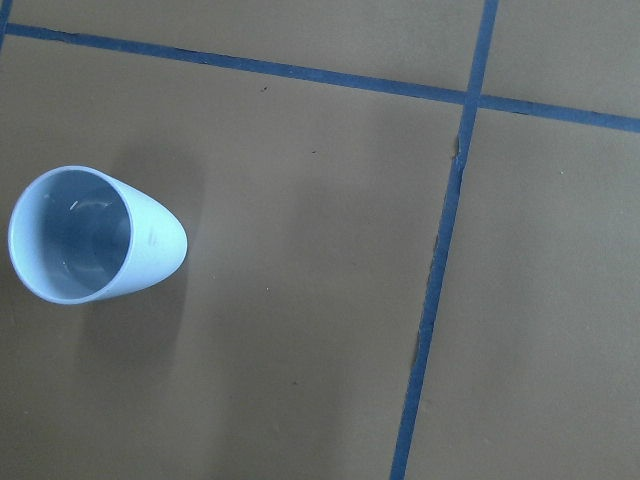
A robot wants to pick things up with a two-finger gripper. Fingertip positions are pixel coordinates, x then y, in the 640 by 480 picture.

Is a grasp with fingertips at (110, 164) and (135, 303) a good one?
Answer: Yes

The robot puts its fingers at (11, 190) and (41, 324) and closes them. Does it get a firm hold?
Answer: No

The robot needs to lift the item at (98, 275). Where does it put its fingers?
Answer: [[89, 309], [109, 168]]

